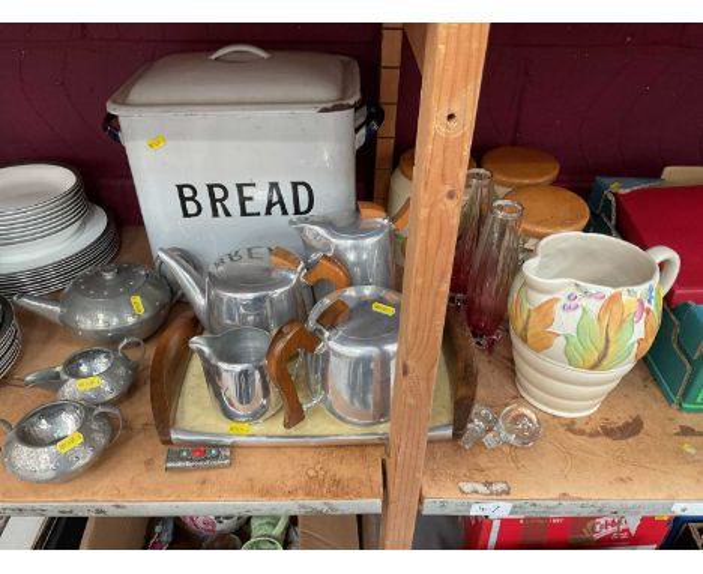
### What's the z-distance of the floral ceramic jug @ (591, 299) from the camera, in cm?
95.4 centimeters

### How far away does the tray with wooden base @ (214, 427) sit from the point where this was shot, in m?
1.040 meters

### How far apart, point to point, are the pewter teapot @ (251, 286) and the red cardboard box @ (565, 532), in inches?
22.5 inches

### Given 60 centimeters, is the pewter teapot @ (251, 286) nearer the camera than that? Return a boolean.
False

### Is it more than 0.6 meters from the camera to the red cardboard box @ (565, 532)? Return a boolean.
True

